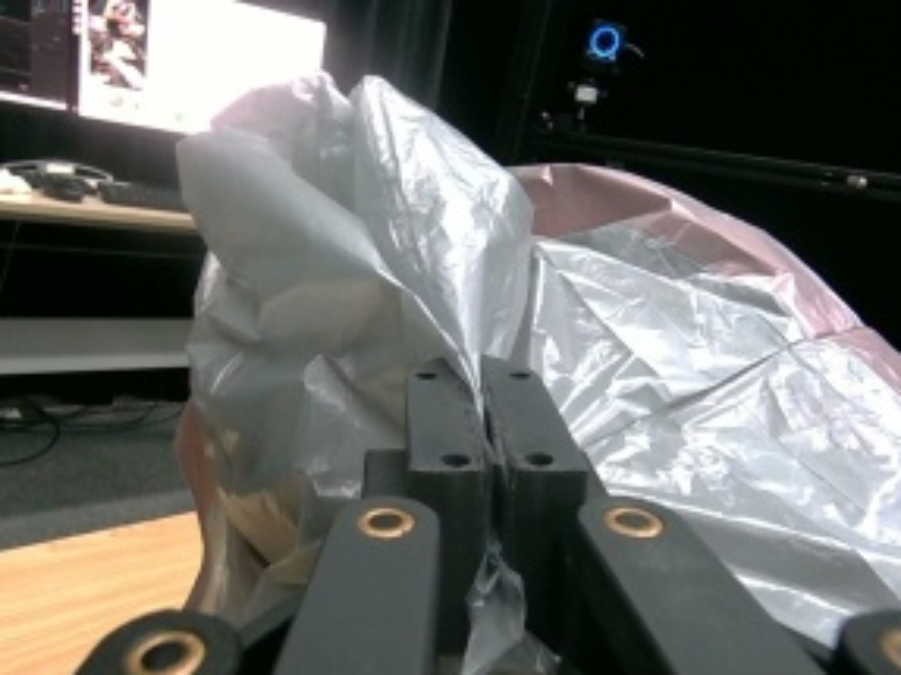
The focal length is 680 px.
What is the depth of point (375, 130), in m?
0.150
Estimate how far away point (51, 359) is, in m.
1.741
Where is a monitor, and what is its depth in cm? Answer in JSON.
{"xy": [174, 54], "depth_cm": 164.6}
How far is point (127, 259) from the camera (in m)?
1.908
